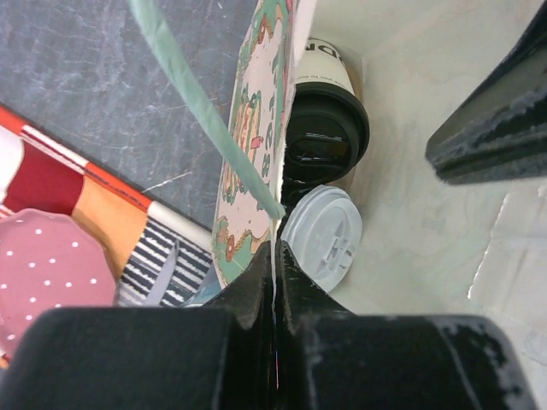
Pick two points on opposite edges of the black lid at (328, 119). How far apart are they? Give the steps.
Real span ≈ 7.1 cm
Edges: (324, 183), (331, 84)
Apparent span = sqrt((331 - 324)^2 + (183 - 84)^2) = 99 px
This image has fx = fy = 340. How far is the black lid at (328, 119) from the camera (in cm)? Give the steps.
Distance from the camera = focal length * real span / apparent span = 340 * 7.1 / 99 = 24.4 cm
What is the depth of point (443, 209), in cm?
21.0
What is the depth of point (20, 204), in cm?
42.0
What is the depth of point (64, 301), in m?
0.413
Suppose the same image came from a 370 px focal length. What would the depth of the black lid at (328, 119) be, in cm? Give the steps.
Distance from the camera = focal length * real span / apparent span = 370 * 7.1 / 99 = 26.5 cm
